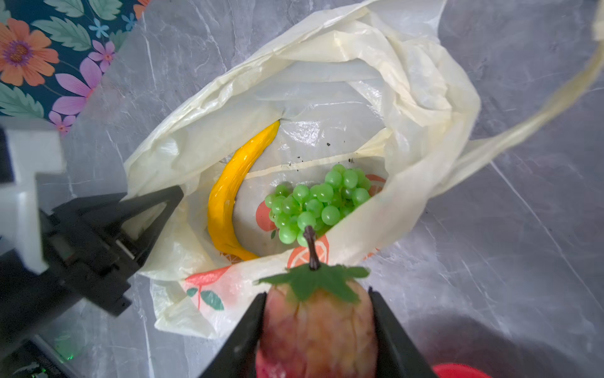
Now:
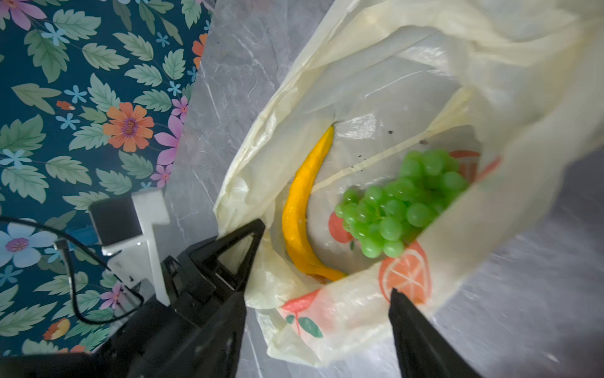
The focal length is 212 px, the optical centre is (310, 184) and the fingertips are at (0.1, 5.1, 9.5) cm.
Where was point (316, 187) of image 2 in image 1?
[252, 175]
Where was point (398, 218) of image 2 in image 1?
[315, 215]
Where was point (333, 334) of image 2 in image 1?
[235, 308]
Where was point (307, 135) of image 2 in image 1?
[254, 120]
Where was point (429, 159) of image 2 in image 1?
[349, 174]
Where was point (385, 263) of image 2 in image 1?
[296, 251]
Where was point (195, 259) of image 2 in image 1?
[91, 222]
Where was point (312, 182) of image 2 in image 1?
[248, 168]
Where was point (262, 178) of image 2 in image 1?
[197, 146]
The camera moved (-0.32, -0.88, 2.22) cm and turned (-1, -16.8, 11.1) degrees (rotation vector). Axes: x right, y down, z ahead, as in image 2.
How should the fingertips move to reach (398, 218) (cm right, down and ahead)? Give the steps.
Same point in image 1: (315, 215)
Lens distortion: small
Corrected for the turn = (315, 215) rotated by (1, 16.8, -11.1) degrees = (385, 205)
Disparity in x = 385 - 398 = -13 px
Pixels from centre = 385 - 310 = 75 px
Depth = (focal length * move right - pixels from centre * move ahead) / disparity = (212 * (-0.32) - 75 * 2.22) / (-13) = (-67.84 - 166.5) / (-13) = -234.34 / (-13) = 18.0 cm
Right of the camera: about 7.5 cm
Down from the camera: about 2.7 cm
Offset = (right, down, depth) - fingertips = (7.5, 2.7, 18.0) - (0.1, 5.1, 9.5) = (7.4, -2.4, 8.5) cm
Is that point where the fingertips would close? no
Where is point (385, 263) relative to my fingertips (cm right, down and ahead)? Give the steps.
Same point in image 1: (296, 251)
Lens distortion: small
Corrected for the turn = (296, 251) rotated by (1, 16.8, -11.1) degrees = (372, 244)
Disparity in y = 244 - 263 = -19 px
Pixels from centre = 244 - 184 = 60 px
Depth = (focal length * move down - pixels from centre * move ahead) / disparity = (212 * (-0.88) - 60 * 2.22) / (-19) = (-186.56 - 133.2) / (-19) = -319.76 / (-19) = 16.8 cm
Right of the camera: about 5.9 cm
Down from the camera: about 5.9 cm
Offset = (right, down, depth) - fingertips = (5.9, 5.9, 16.8) - (0.1, 5.1, 9.5) = (5.8, 0.8, 7.3) cm
Is that point where the fingertips would close? no
